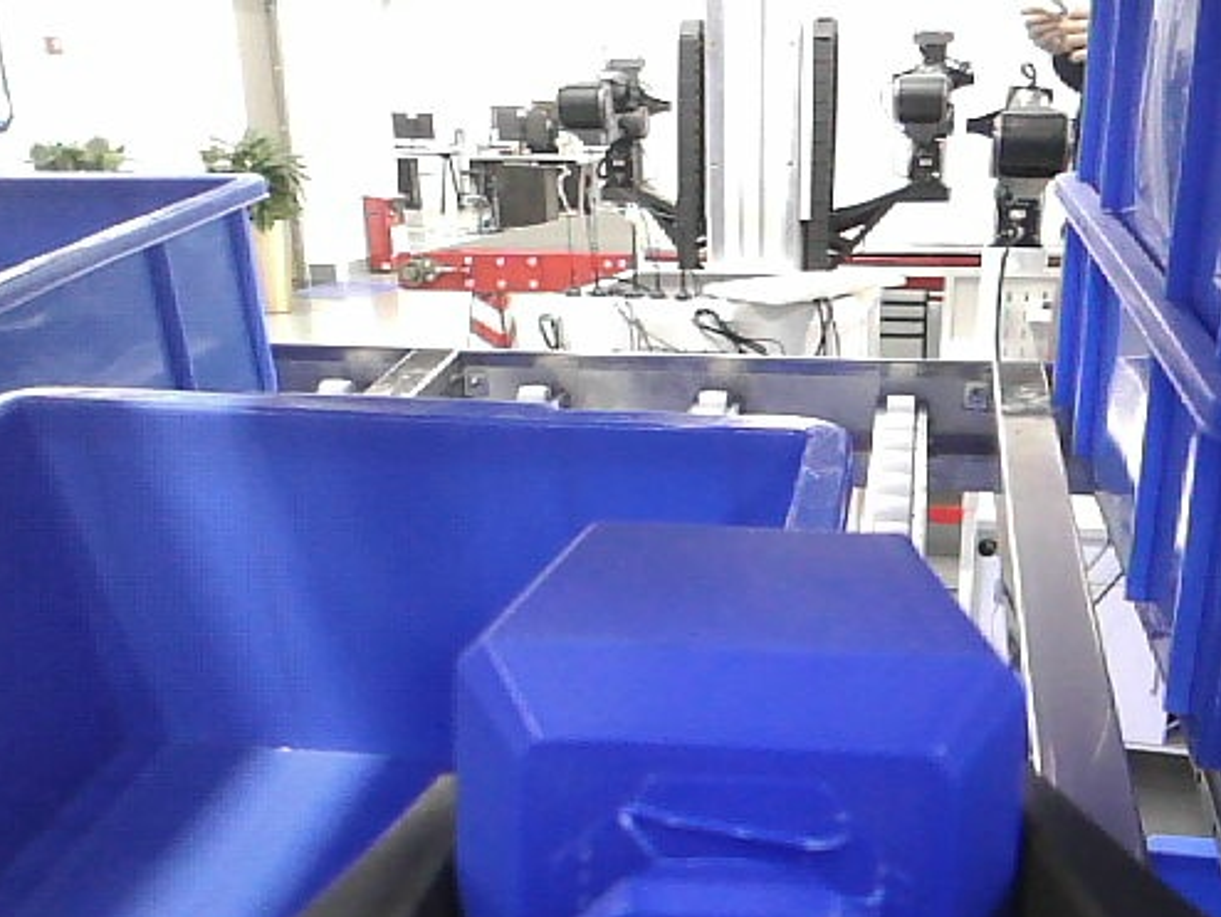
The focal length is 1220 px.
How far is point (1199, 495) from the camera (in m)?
0.505
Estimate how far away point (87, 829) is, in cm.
51.9
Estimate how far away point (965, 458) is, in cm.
96.5
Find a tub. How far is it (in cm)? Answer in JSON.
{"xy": [186, 621], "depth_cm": 54.2}
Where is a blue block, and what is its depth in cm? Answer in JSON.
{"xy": [740, 718], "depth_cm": 8.8}
